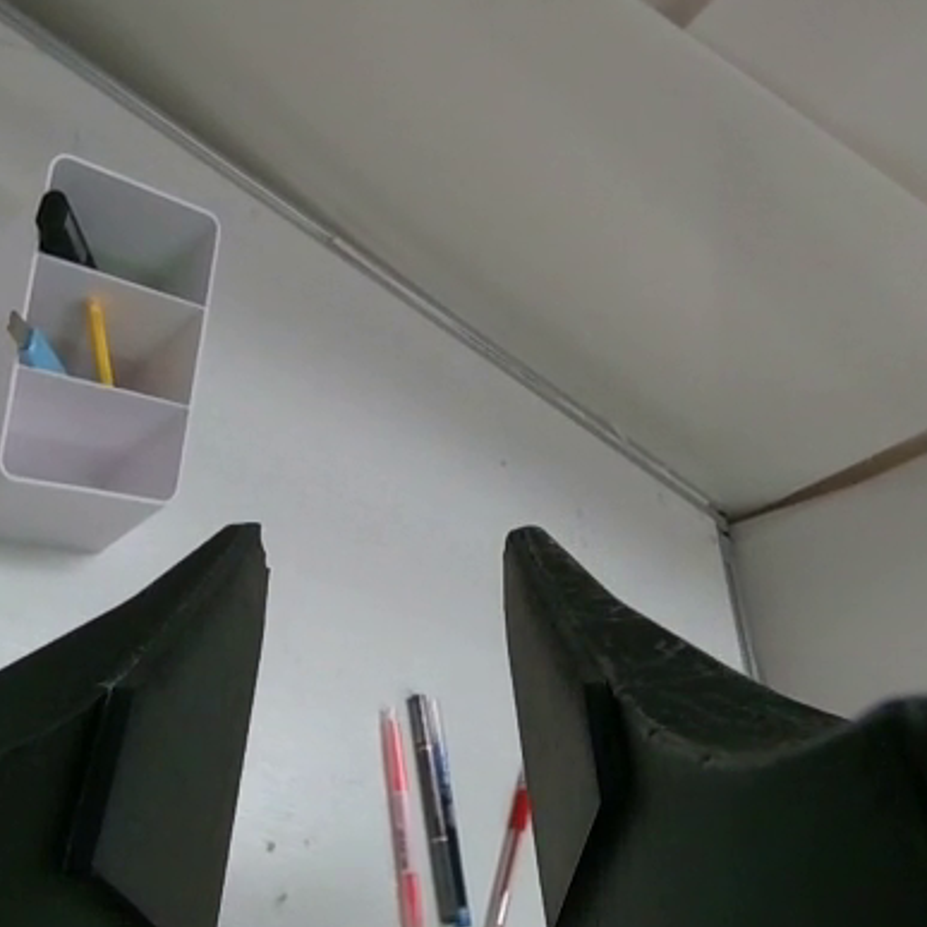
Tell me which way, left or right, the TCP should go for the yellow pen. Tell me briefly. Left for the yellow pen.
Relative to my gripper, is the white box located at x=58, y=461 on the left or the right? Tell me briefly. Easy: left.
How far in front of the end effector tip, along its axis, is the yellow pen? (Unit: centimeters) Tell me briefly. 26.8 cm ahead.
